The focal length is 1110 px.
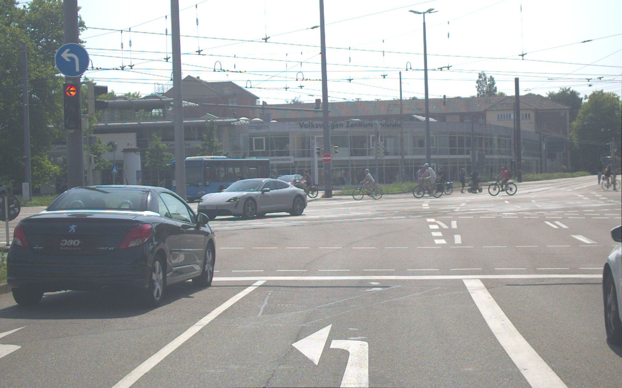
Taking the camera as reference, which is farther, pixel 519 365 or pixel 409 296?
pixel 409 296

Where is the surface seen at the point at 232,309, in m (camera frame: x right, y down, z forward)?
(-0.86, 1.34, 12.56)

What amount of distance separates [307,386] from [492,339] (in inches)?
112

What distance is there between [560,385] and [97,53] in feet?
43.7

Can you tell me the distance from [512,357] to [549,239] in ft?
56.6

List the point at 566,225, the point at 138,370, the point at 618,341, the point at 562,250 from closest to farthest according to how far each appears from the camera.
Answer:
the point at 138,370 → the point at 618,341 → the point at 562,250 → the point at 566,225

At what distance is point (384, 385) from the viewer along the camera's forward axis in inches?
312

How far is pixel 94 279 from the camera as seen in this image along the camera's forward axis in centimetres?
1208

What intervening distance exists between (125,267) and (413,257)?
30.6ft

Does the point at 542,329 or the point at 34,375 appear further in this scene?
the point at 542,329

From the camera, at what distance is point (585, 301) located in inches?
527

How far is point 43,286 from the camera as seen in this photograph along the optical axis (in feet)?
41.2

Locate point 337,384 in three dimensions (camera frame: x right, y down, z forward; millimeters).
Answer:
(206, 1398, 8025)

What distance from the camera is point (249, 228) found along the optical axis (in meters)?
31.2

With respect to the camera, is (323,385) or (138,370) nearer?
(323,385)

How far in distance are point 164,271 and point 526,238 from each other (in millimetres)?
15217

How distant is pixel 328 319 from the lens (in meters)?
11.7

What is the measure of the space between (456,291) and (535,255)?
6572 mm

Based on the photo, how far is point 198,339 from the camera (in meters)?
10.3

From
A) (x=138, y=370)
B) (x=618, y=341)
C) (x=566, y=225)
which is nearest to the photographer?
(x=138, y=370)

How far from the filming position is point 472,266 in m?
18.6

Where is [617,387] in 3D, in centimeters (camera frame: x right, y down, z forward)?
(222, 142, 799)

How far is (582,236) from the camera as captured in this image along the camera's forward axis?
89.4 feet
